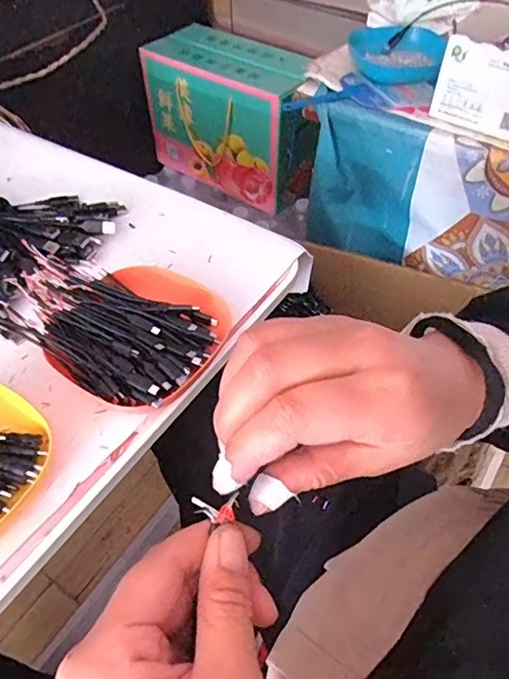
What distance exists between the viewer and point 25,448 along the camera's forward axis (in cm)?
37.6

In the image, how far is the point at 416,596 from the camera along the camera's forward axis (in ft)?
0.94

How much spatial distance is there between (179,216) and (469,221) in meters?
0.39

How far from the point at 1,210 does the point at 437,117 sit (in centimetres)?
53.2

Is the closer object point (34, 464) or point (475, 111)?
point (34, 464)

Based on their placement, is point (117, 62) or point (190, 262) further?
point (117, 62)

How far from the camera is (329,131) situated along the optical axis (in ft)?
2.35

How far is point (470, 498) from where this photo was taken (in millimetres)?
355

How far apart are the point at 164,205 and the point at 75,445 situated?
0.30 metres

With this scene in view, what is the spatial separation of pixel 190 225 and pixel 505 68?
0.39m

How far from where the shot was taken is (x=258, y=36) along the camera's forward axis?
0.98 m

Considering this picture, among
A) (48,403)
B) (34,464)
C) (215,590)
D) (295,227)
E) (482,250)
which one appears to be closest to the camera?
(215,590)

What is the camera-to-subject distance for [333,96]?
69.1 cm

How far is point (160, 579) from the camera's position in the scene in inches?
7.33

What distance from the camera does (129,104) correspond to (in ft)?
3.31

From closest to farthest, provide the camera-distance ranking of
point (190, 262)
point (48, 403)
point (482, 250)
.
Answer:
point (48, 403), point (190, 262), point (482, 250)

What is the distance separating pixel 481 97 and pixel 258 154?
1.406ft

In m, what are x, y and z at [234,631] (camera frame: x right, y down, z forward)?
(-0.007, 0.101, 0.179)

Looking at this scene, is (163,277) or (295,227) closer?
(163,277)

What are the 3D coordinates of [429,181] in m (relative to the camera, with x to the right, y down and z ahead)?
(0.231, -0.209, 0.686)

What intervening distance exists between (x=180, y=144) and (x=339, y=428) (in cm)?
97.0

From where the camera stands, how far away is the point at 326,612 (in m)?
0.31

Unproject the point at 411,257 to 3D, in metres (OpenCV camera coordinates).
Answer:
(0.243, -0.127, 0.802)
